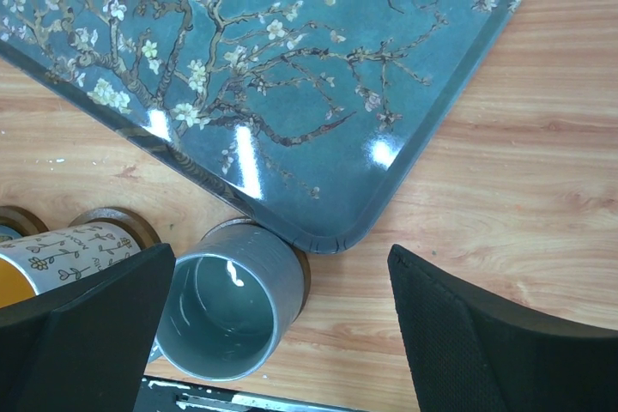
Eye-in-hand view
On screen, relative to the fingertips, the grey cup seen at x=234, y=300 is lower.
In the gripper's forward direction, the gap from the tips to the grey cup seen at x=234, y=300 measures 6.4 cm.
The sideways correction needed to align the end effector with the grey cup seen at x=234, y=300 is 4.4 cm to the left.
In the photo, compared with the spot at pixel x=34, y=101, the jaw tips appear lower.
